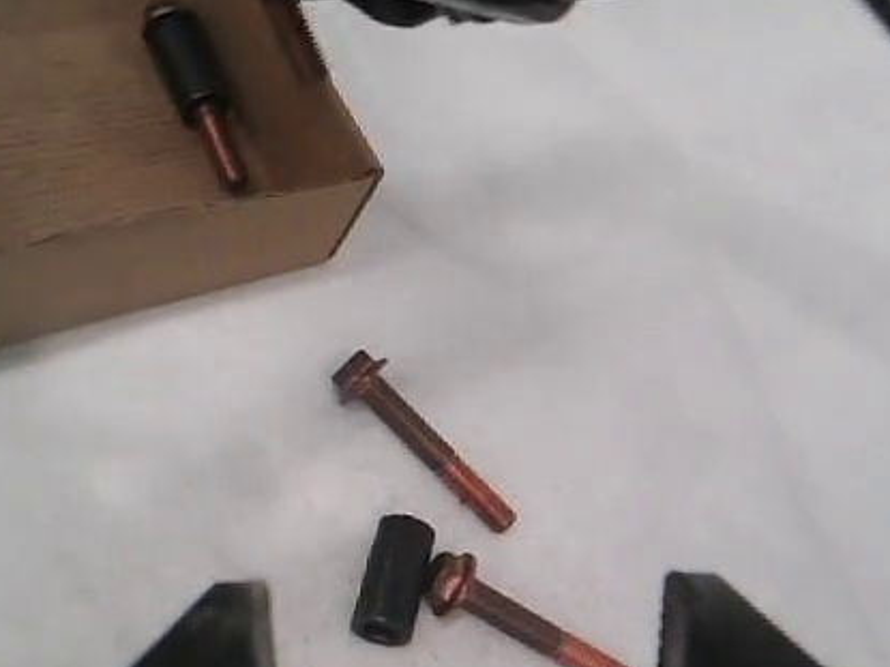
(1) Measure longest side of the black sleeve.
Solution: Approximately 3.6 cm.
(2) With the gripper opened to 4 cm, will the black sleeve fit between the fingers?
Solution: Yes.
(3) How far into the scene is the black sleeve, counting from the camera?
Solution: I'd estimate 29.4 cm.
